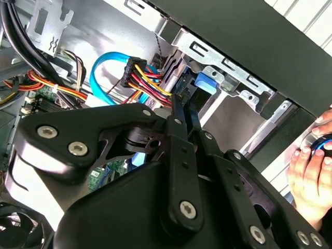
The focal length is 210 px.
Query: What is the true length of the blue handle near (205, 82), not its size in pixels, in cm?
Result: 1.7 cm.
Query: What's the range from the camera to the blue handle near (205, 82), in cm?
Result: 14.7 cm.
